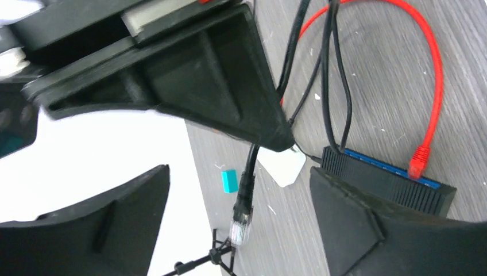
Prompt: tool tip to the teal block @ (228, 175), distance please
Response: 16.8 inches.

